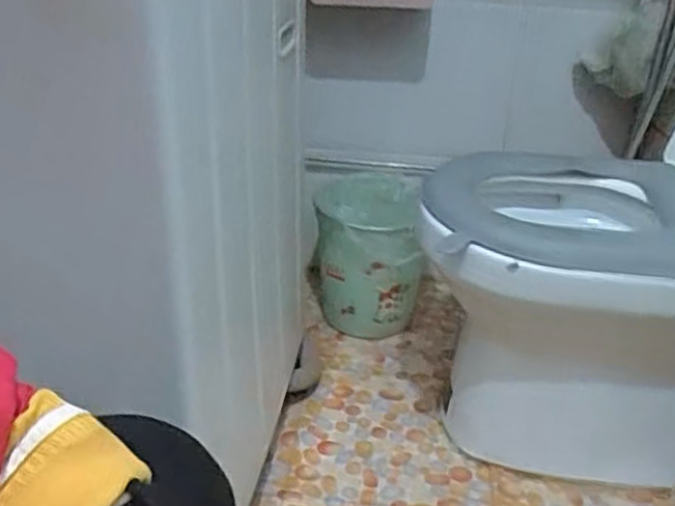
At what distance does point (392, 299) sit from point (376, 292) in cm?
3.0

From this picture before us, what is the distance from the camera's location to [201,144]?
641 mm

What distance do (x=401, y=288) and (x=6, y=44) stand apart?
2.790 feet

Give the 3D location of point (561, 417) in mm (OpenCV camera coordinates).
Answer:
(323, 237, 1050)

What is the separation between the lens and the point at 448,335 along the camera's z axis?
1390 millimetres

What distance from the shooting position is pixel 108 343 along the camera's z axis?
640 mm

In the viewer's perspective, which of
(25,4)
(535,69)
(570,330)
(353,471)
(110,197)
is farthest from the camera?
(535,69)

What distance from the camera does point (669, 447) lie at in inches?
40.65

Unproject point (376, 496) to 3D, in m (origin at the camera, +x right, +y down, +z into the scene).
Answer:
(0.056, 0.343, 1.038)

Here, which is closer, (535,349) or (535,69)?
(535,349)

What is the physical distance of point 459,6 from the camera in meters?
1.275

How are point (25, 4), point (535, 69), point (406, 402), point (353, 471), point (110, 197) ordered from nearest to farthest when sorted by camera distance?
point (25, 4) < point (110, 197) < point (353, 471) < point (406, 402) < point (535, 69)

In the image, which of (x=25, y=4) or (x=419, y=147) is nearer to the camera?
(x=25, y=4)

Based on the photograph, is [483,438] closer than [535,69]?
Yes

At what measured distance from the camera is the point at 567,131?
4.445ft

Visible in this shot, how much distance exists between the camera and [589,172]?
1089mm

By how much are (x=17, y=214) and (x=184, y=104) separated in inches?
6.29

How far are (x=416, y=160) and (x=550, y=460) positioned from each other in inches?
23.87

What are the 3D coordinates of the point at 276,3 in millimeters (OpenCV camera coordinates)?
(-70, -285, 845)

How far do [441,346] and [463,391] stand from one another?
26.3 cm

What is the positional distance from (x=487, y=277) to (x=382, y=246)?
337 mm

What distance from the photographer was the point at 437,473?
1.081m

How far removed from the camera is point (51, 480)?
1.120 feet
